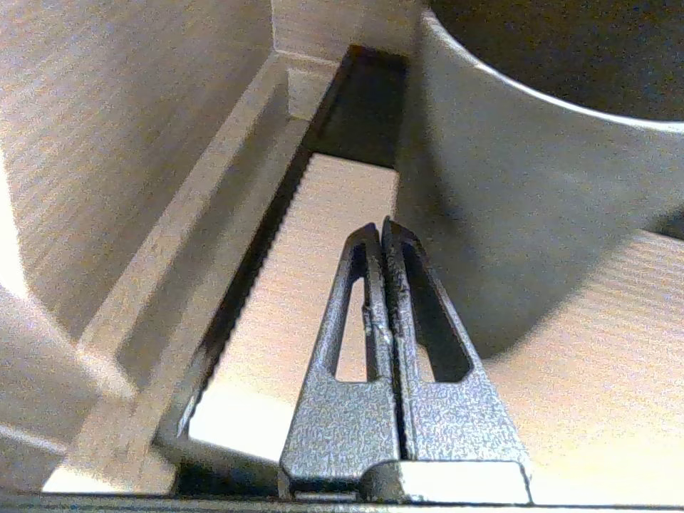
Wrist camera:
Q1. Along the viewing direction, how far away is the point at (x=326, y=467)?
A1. 0.069 m

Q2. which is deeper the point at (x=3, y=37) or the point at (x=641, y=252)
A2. the point at (x=641, y=252)

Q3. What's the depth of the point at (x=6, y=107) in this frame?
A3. 0.135 m

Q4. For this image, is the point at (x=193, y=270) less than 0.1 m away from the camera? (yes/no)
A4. no

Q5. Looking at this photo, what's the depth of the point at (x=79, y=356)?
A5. 0.197 m

